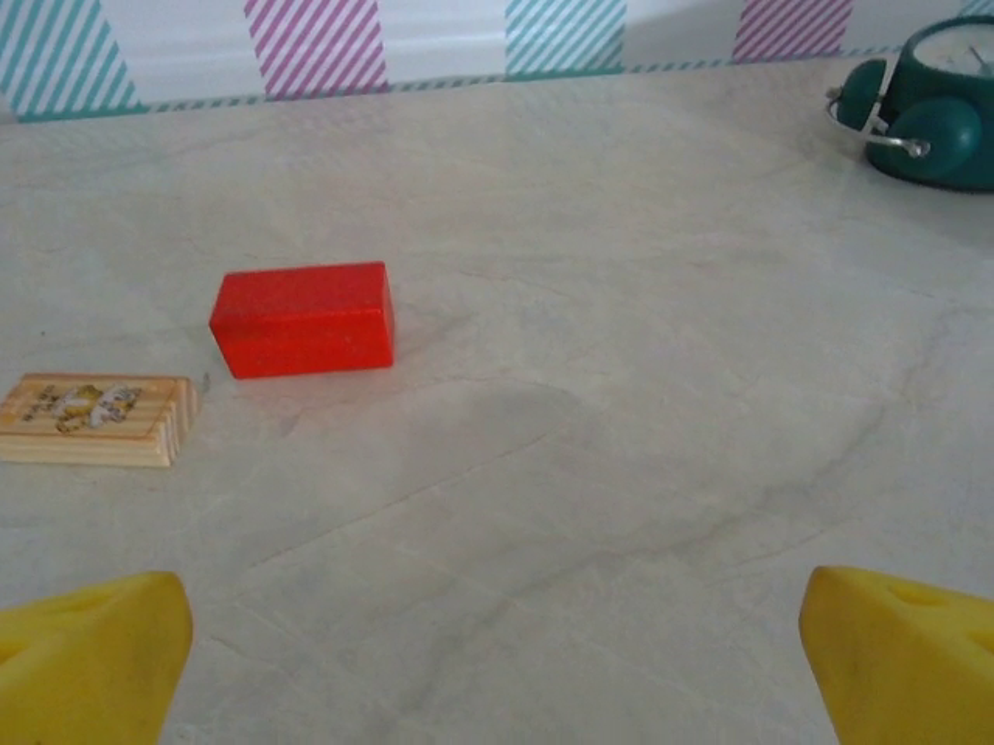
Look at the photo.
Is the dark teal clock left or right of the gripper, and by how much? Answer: Right: 20.5cm
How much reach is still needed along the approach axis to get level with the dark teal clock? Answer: 23.6cm
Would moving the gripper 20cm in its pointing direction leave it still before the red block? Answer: No
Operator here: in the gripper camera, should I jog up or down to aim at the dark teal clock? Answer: Up
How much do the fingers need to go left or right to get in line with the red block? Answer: Left: 6.4cm
